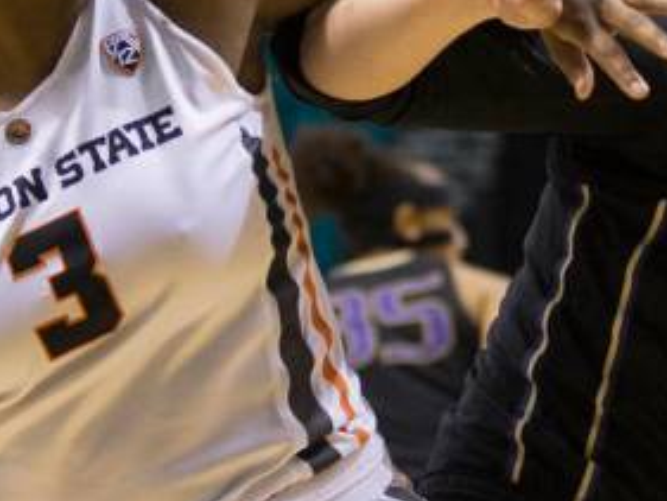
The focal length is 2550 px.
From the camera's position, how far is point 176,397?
9.11 ft

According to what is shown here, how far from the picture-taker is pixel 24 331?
2759 millimetres

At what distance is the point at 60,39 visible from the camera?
9.52 feet

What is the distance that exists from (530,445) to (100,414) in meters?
0.62

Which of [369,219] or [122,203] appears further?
[369,219]

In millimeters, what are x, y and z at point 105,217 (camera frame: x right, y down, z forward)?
(-246, -36, 2756)

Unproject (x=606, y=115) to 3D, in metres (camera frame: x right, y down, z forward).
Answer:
(0.31, -0.15, 2.86)

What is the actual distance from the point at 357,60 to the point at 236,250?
0.80ft

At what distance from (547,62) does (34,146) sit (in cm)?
57

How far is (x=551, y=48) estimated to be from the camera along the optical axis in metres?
2.67

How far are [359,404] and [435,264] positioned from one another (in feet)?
7.50

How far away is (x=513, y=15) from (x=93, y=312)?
22.8 inches

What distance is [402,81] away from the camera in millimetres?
2792

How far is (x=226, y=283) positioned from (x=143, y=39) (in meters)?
0.30

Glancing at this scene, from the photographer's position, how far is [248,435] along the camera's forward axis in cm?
281

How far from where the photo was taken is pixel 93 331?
275cm

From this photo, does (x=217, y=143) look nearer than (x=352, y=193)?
Yes

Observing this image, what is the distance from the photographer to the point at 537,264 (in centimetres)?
322

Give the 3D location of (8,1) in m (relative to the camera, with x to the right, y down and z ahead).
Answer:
(-0.37, -0.28, 2.91)

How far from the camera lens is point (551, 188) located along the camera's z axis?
10.5 ft
